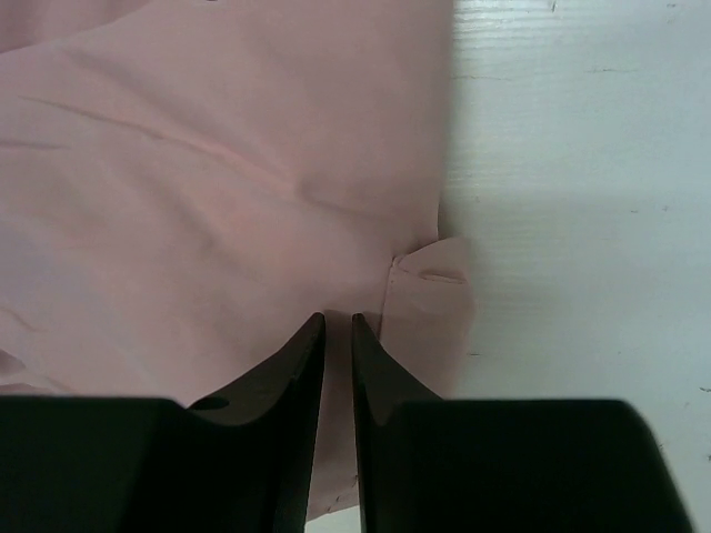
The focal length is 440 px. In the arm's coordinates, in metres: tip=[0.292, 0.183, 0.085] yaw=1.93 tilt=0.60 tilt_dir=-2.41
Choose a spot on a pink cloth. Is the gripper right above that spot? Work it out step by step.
Pink cloth: at (200, 200)
Going straight down, the gripper lands at: (351, 300)
Gap right in the image ≈ -0.065 m
Gap up in the image ≈ 0.034 m
Image right, in the arm's axes = (cos(yaw), sin(yaw)) = (cos(1.93), sin(1.93)) = (-0.352, 0.936)
Image up, in the arm's axes = (-sin(yaw), cos(yaw)) = (-0.936, -0.352)
Move = gap right × image right + gap up × image up = -0.065 × (-0.352, 0.936) + 0.034 × (-0.936, -0.352) = (-0.009, -0.073) m
Target = tip + move = (0.292, 0.183) + (-0.009, -0.073) = (0.283, 0.110) m
Distance to move = √((-0.009)² + (-0.073)²) = 0.074 m
Lined up (within 0.02 m)? 0.074 ≥ 0.02, so no
